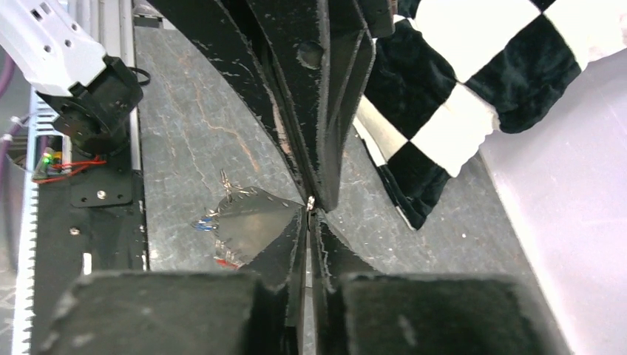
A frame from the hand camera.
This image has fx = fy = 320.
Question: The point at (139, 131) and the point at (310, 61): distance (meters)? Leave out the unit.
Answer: 0.462

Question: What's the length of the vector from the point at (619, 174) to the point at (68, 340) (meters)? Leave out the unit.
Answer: 0.762

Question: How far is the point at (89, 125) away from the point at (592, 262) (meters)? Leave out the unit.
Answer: 0.829

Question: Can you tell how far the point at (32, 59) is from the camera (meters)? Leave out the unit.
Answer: 0.287

